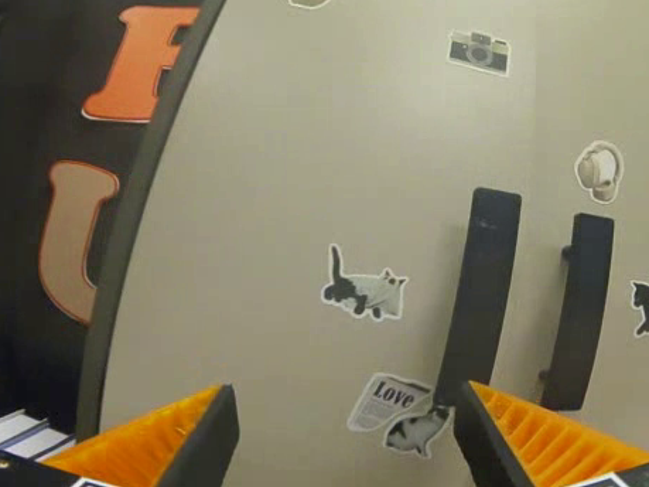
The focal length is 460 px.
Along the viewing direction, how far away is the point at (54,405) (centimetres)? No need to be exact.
75 cm
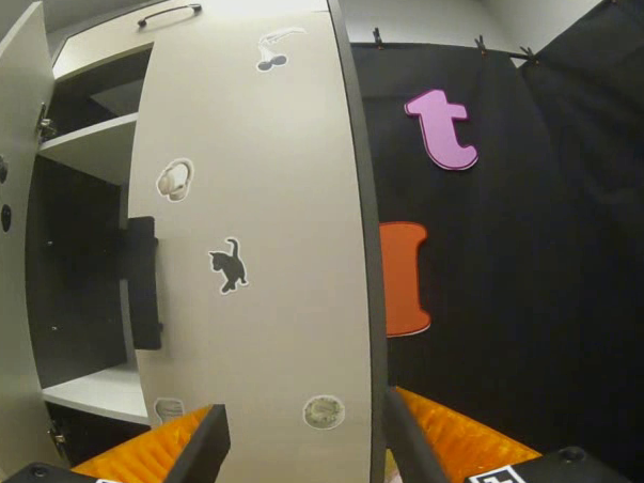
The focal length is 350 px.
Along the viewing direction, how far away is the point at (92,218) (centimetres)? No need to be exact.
55 cm
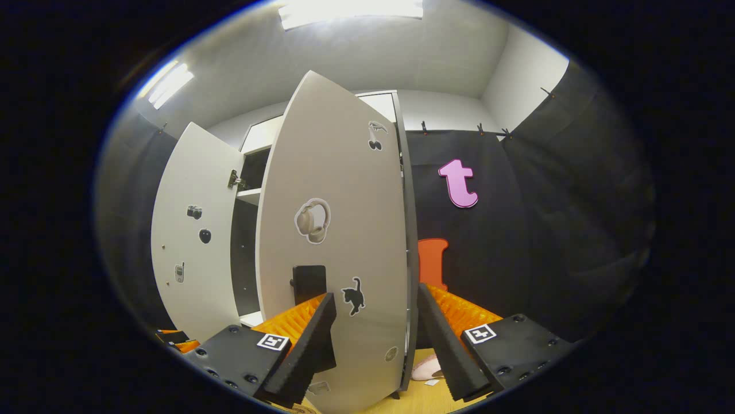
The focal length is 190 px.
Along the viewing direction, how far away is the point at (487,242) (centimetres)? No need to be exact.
70 cm
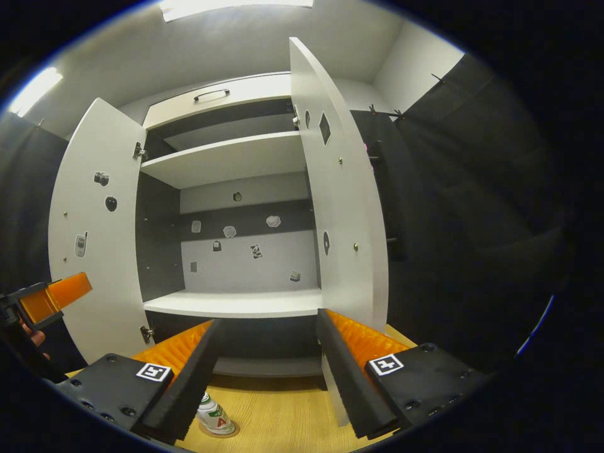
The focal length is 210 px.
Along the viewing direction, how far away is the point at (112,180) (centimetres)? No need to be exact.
30 cm
